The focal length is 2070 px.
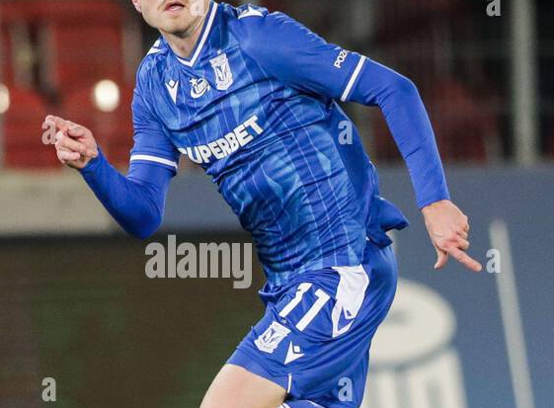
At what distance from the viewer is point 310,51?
7.24 metres

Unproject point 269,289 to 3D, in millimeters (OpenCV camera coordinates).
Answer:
(-28, 309, 7447)

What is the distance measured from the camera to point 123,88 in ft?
44.7

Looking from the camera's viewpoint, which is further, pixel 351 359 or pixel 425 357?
pixel 425 357

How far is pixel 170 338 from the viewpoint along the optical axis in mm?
12569

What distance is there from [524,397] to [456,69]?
2.51m

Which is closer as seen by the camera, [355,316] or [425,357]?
[355,316]

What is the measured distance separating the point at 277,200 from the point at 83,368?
17.6ft

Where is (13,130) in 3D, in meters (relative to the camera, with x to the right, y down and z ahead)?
(-1.70, -0.47, 13.33)

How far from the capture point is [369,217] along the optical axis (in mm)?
7486

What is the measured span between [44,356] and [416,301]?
89.1 inches

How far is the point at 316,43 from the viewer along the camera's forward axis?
7.28m

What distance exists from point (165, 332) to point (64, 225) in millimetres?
895

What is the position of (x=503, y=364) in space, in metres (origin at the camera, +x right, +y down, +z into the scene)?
(1.36, 0.96, 12.45)

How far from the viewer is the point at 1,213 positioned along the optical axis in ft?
40.7

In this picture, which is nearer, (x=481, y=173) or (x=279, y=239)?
(x=279, y=239)

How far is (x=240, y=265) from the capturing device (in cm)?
1263

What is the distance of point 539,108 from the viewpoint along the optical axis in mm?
13229

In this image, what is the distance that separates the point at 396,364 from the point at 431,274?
58 cm

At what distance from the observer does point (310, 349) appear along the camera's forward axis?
7.25 metres

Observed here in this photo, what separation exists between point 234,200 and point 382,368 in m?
4.98
